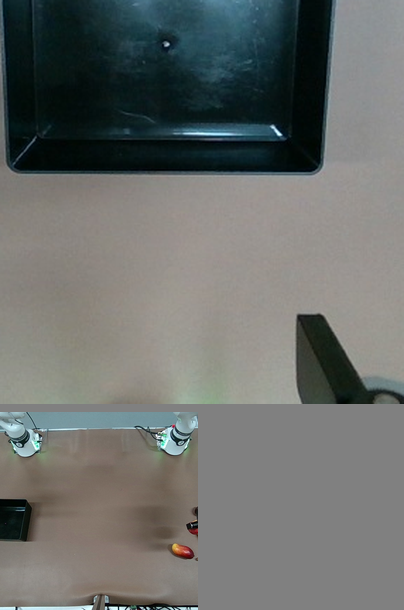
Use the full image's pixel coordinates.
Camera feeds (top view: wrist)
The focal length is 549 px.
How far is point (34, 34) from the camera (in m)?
0.618
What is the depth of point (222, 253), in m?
0.684
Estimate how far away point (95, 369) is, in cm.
71.8
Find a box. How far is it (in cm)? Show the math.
Position in the image: (166, 154)
Edge pixels: (2, 47), (330, 48)
Apparent size = sqrt((330 - 2)^2 + (48 - 47)^2) = 328 px
Real size: about 33.4 cm
Distance from the camera = focal length * real size / apparent size = 549 * 33.4 / 328 = 55.9 cm
